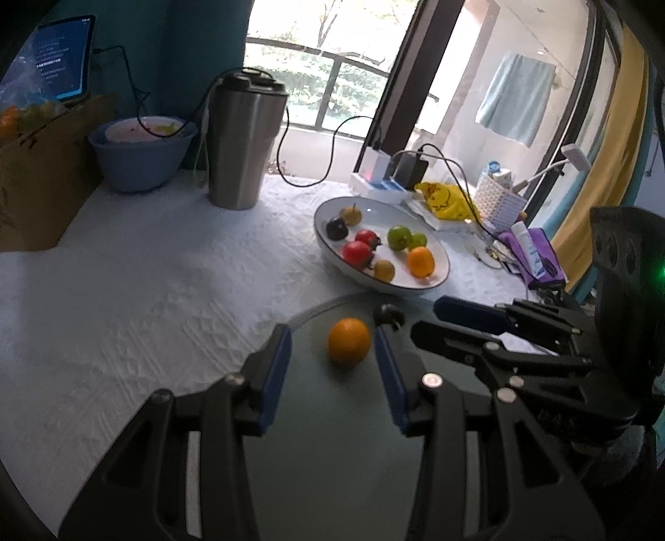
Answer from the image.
<question>Need the farther of the surface at 342,215 and the surface at 240,281 from the camera.</question>
<answer>the surface at 342,215</answer>
<question>Would the surface at 436,130 be farther from the viewpoint than the surface at 338,93? Reply YES or NO.</question>
<answer>YES</answer>
<question>Is the surface at 265,383 set back farther from the camera than the surface at 249,147? Reply YES or NO.</question>
<answer>NO</answer>
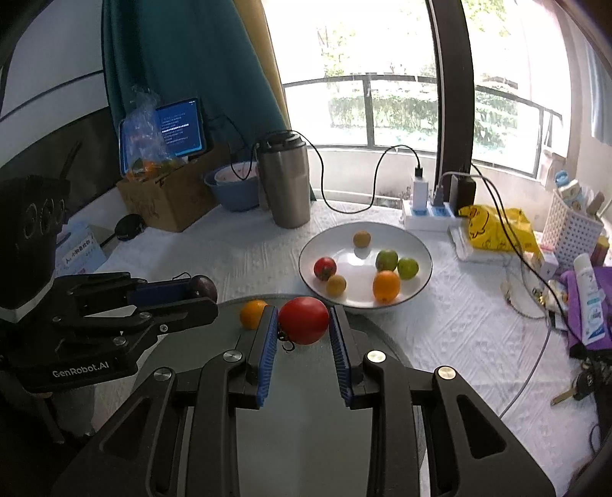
<question>Need the farther of the surface at 135,252 and the surface at 316,289 from the camera.</question>
<answer>the surface at 135,252</answer>
<question>Would the surface at 191,203 be farther from the viewpoint than the surface at 299,78? Reply YES or NO.</question>
<answer>NO</answer>
<question>Is the surface at 378,308 set back farther from the camera than the surface at 406,224? Reply YES or NO.</question>
<answer>NO</answer>
